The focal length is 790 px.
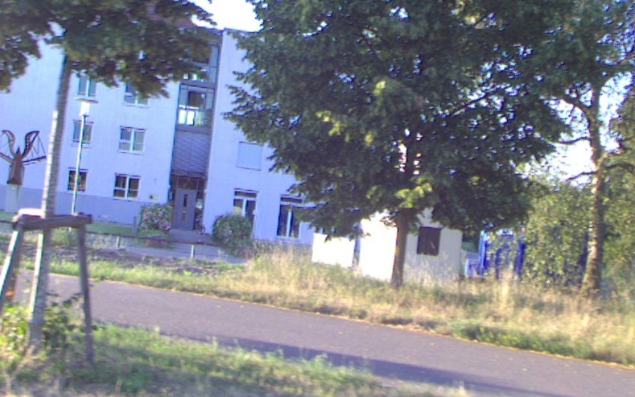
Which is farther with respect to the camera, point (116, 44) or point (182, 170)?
point (182, 170)

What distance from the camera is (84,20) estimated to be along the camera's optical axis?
6.08 metres

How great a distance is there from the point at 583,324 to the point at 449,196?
282 cm

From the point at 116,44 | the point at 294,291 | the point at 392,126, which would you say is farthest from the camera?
the point at 294,291

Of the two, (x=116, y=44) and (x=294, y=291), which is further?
(x=294, y=291)

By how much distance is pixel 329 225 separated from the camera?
1617 centimetres

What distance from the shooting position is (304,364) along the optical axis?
7956mm

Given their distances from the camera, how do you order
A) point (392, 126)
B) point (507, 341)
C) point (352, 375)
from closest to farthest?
point (352, 375), point (507, 341), point (392, 126)

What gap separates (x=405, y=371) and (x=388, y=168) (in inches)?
208

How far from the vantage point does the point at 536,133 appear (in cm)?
1327

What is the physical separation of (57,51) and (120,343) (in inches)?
130

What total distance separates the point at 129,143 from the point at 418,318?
37556 millimetres

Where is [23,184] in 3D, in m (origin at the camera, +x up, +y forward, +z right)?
(0.78, 45.45, -16.96)

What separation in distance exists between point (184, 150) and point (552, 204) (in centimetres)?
3394

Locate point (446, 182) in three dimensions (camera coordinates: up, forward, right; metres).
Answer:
(0.23, 12.56, 2.02)

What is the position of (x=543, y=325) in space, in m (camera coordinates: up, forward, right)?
(-1.92, 12.42, 3.52)

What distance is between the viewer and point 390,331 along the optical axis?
11.4 m

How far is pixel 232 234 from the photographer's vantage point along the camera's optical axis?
37.8 metres

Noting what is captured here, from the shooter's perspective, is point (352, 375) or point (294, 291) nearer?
point (352, 375)

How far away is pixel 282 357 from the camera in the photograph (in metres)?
8.42

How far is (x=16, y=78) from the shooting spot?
666 cm

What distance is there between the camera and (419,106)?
1199 centimetres

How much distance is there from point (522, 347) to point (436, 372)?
265 cm
